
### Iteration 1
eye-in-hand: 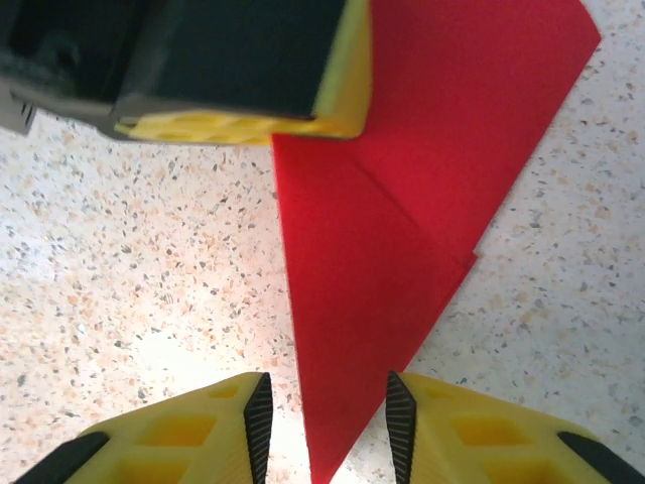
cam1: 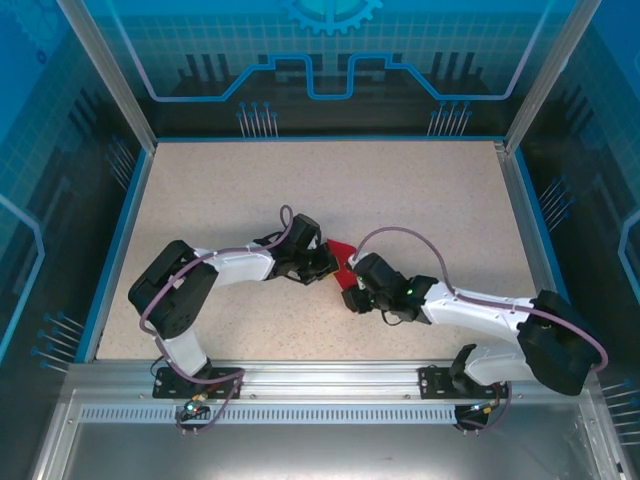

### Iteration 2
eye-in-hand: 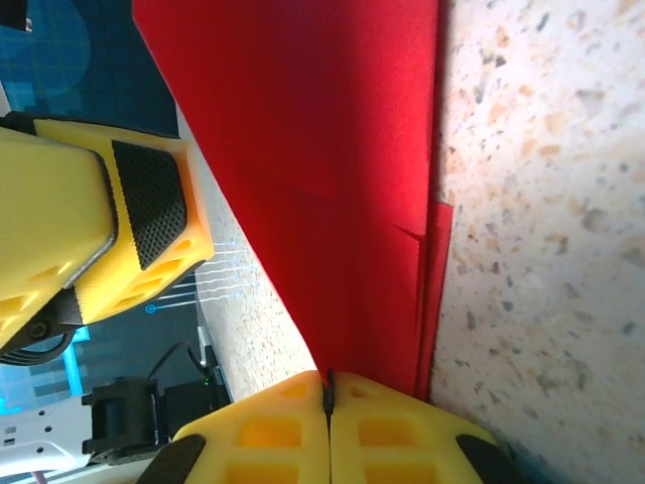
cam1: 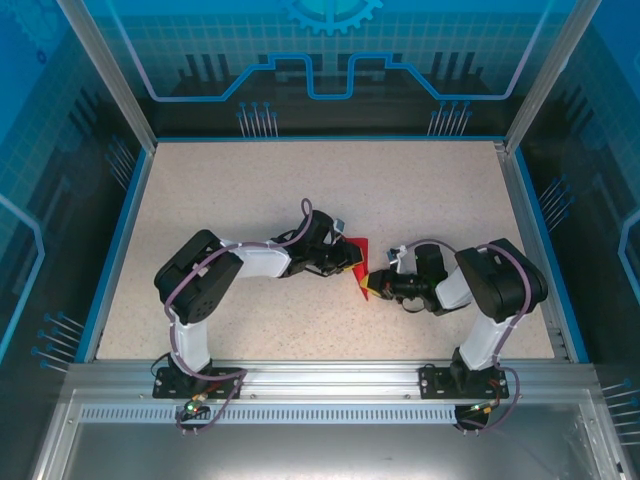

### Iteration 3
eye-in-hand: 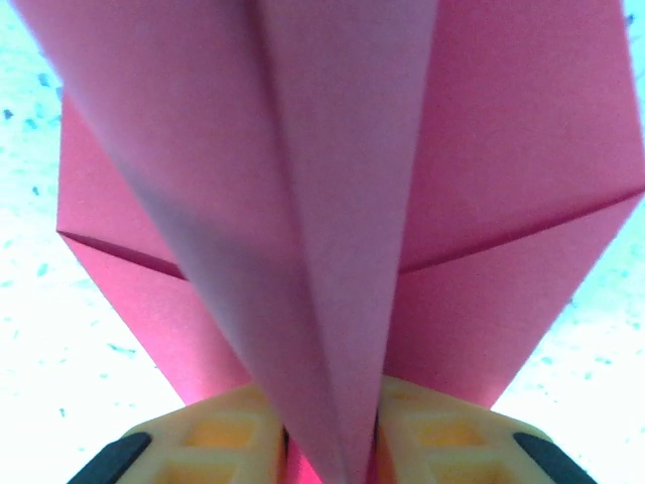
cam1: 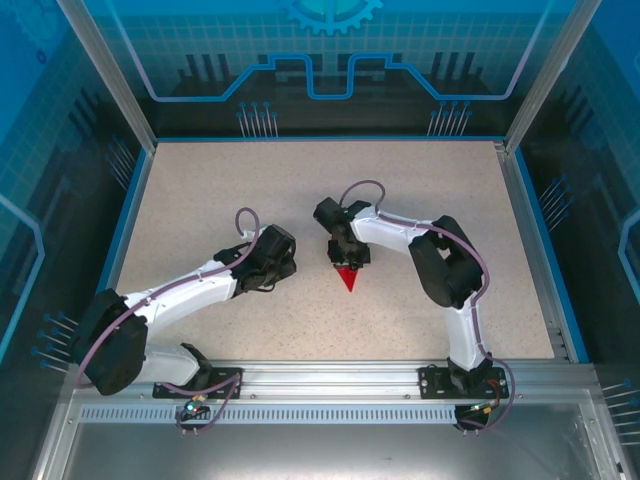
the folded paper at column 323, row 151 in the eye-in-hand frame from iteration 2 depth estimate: 0.088m.
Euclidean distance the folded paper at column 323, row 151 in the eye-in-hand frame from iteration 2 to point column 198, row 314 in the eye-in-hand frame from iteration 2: 0.722m.
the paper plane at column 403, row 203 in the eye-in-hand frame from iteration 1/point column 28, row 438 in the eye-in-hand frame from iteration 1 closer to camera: The paper plane at column 403, row 203 in the eye-in-hand frame from iteration 1.
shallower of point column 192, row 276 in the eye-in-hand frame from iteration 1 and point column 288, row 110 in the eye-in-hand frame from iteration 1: Point column 288, row 110 in the eye-in-hand frame from iteration 1.
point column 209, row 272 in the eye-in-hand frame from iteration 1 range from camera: 0.162m.
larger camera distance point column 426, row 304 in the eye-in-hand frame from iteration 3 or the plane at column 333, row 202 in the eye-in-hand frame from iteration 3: Point column 426, row 304 in the eye-in-hand frame from iteration 3.
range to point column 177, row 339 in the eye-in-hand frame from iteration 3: 0.086m.
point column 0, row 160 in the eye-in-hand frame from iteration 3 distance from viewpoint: 0.075m.
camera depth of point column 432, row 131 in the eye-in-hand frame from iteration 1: 0.141m.
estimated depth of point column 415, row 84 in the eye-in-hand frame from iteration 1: 0.140m.
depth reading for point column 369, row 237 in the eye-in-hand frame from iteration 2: 0.082m.
